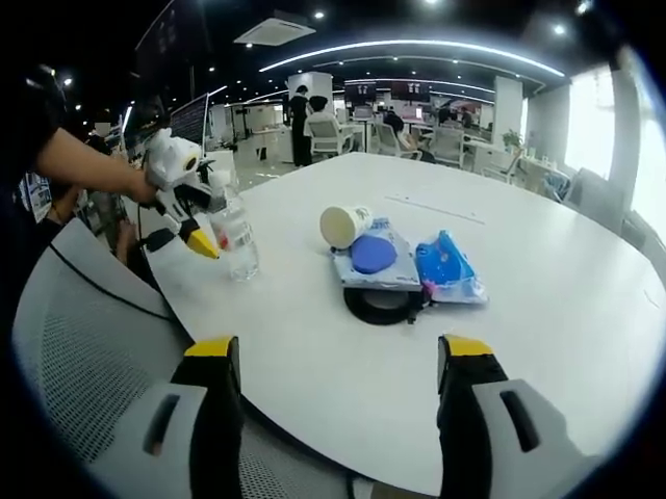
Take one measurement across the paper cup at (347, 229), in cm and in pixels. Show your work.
True span ≈ 6.6 cm
Edges: (347, 207), (347, 247)
Apparent span = 247 − 207 = 40 px
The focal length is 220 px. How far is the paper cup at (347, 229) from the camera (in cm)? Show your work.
Depth = focal length × true span ÷ apparent span = 220 × 6.6 ÷ 40 = 36.3 cm
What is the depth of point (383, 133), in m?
2.352
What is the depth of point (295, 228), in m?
0.476
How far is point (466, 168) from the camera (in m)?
2.541
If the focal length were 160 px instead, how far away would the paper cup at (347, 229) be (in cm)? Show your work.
Depth = focal length × true span ÷ apparent span = 160 × 6.6 ÷ 40 = 26.4 cm
